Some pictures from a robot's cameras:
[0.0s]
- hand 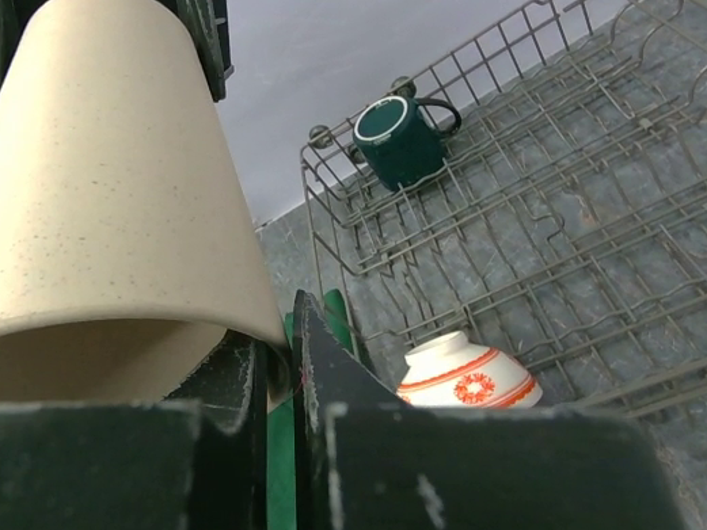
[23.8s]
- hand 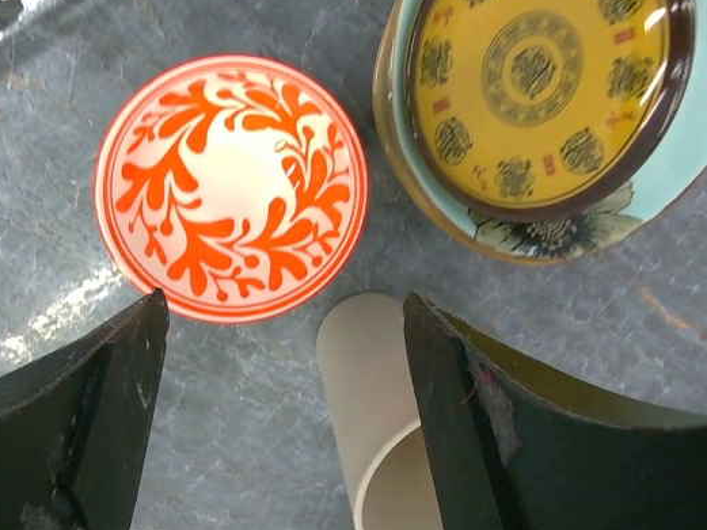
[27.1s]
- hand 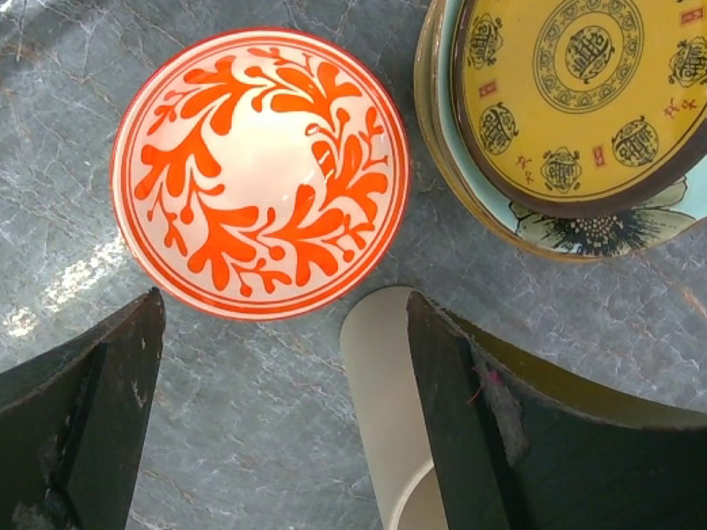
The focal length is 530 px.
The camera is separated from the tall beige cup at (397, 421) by 19.9 cm.
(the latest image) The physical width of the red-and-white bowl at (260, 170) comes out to 11.3 cm.
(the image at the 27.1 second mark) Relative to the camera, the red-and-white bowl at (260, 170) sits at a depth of 24.6 cm.
